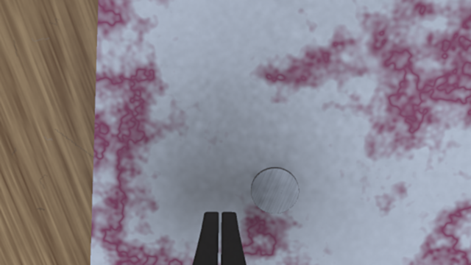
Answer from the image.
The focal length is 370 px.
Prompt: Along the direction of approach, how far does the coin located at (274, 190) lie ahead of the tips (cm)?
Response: About 4.0 centimetres

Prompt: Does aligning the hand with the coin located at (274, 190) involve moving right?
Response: Yes

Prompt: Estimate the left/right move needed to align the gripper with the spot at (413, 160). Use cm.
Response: 8.2 centimetres right

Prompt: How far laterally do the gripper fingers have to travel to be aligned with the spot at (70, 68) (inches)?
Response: 2.5 inches left

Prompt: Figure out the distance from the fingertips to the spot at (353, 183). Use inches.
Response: About 2.8 inches

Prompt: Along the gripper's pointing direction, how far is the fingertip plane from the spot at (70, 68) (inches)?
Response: About 2.5 inches

